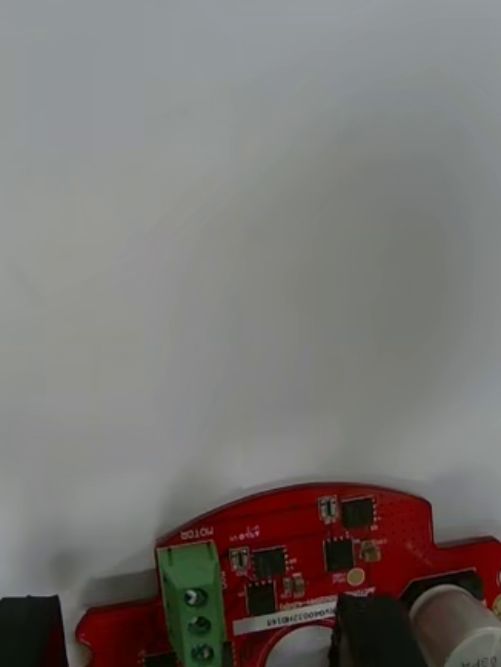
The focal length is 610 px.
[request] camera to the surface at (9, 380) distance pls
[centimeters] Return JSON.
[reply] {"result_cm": 9.7}
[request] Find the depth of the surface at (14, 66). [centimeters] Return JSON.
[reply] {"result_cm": 8.6}
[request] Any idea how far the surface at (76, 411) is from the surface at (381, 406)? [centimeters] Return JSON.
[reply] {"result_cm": 5.5}
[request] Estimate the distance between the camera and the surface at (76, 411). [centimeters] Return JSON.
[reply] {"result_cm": 10.0}
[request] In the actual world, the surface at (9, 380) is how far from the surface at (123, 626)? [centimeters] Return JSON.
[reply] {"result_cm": 5.0}
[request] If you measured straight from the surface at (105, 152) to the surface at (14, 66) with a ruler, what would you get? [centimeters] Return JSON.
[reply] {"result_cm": 1.8}
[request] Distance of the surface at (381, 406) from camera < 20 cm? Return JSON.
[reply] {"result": true}
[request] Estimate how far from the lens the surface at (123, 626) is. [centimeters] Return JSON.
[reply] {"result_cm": 10.8}
